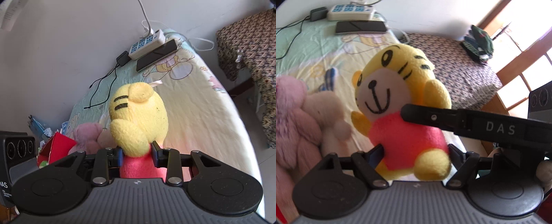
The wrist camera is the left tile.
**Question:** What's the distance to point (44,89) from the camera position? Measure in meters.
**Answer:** 0.689 meters

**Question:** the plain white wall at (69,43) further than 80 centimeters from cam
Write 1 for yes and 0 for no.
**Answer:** 0

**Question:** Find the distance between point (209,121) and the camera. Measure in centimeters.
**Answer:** 20.0 centimeters

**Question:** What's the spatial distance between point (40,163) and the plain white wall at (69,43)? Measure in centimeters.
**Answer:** 58.0 centimeters

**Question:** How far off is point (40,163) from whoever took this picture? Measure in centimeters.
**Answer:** 40.9 centimeters

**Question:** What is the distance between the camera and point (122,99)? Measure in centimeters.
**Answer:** 12.7 centimeters

